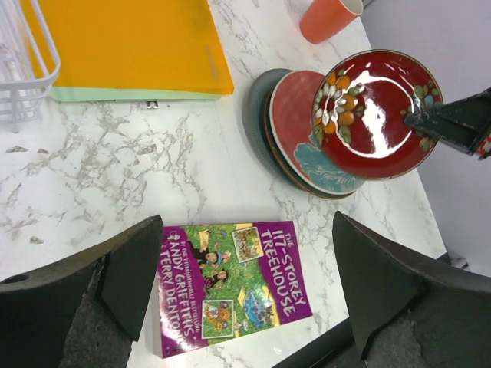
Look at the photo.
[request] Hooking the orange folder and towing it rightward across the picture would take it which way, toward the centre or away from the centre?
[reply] toward the centre
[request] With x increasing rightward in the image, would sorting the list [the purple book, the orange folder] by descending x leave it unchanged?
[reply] yes
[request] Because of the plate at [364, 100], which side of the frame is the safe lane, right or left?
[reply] left
